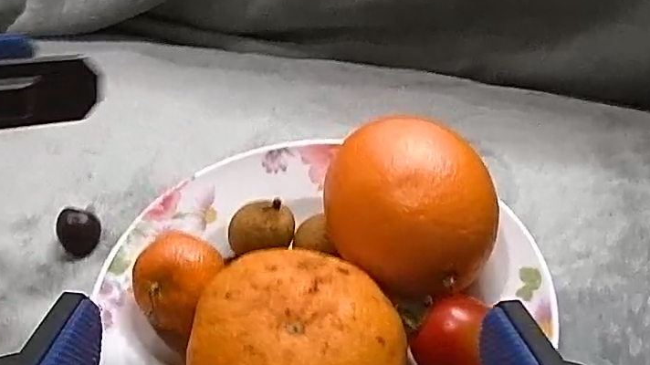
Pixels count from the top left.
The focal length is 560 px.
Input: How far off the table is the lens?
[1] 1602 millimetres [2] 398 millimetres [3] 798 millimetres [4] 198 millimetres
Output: 4
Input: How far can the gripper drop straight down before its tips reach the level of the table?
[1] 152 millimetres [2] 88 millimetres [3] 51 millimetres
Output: 2
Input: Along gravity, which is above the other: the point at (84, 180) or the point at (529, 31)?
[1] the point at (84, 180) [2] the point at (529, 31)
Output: 2
